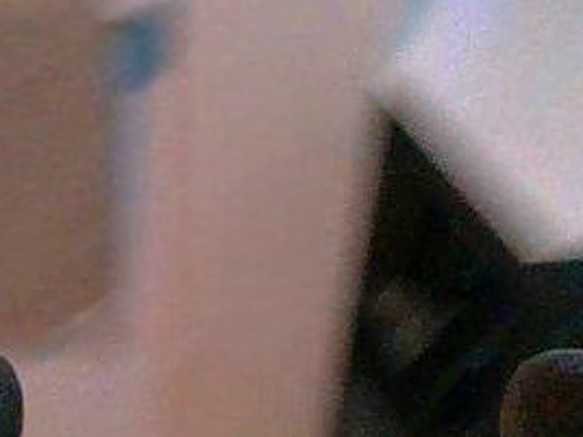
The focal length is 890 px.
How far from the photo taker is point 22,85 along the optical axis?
35.2 centimetres

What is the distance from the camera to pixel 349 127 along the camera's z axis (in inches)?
16.10

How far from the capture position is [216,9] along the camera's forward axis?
0.358m

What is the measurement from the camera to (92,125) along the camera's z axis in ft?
1.218

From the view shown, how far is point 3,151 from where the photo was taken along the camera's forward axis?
14.42 inches

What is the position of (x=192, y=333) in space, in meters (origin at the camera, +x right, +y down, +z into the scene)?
(-0.052, 0.061, 0.459)

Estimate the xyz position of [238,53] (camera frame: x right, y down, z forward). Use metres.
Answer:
(-0.023, -0.067, 0.373)

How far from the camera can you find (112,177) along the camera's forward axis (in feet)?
1.279

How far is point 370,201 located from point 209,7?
13.5 centimetres

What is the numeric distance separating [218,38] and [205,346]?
174 mm

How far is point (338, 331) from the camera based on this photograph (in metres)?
0.485

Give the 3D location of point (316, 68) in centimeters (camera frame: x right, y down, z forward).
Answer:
(1.0, -6.3, 38.7)

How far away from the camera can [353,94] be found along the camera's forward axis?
40.0 cm

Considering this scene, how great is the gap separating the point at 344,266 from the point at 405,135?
0.285ft

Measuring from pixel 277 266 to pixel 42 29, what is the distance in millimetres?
167

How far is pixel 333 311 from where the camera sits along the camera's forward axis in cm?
47.4
